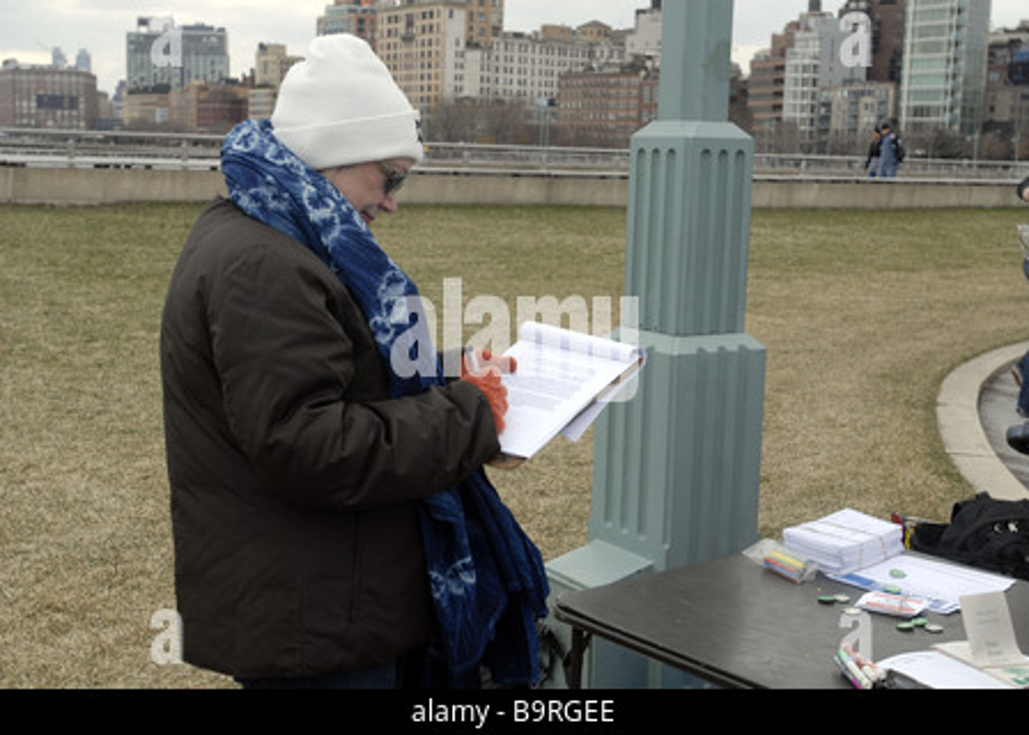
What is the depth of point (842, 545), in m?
2.965
